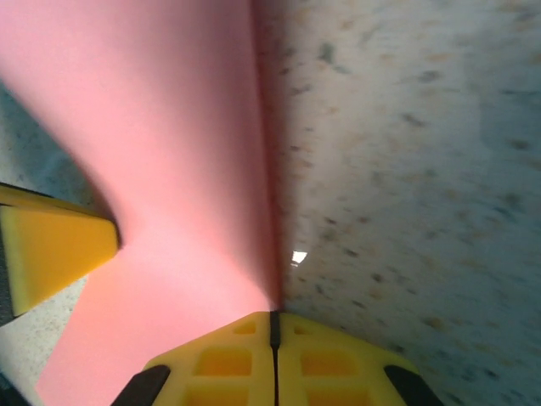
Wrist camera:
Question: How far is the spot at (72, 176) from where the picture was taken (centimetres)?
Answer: 14.5 cm

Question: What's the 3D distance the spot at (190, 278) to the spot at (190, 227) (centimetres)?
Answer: 2.0 cm

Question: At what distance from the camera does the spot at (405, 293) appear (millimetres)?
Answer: 69 mm

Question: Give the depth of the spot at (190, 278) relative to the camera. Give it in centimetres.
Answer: 11.3 cm

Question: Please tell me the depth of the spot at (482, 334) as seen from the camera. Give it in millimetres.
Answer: 62 mm

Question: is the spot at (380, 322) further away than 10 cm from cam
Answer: Nope

